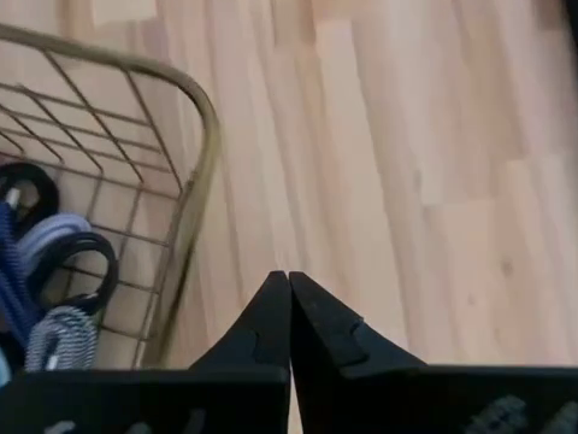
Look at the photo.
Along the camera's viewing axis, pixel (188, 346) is 229 mm out.
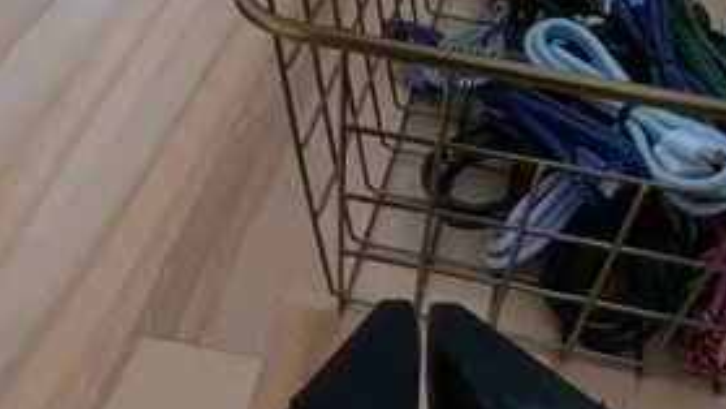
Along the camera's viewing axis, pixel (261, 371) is 273 mm out.
